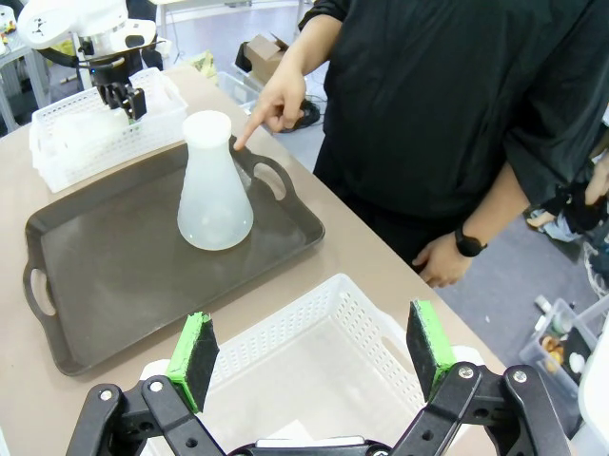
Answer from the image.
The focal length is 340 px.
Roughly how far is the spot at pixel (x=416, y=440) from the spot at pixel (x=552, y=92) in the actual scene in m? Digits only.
0.462
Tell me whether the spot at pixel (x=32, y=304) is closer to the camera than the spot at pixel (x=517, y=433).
nope
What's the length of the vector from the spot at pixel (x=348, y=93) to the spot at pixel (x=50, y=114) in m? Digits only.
0.584
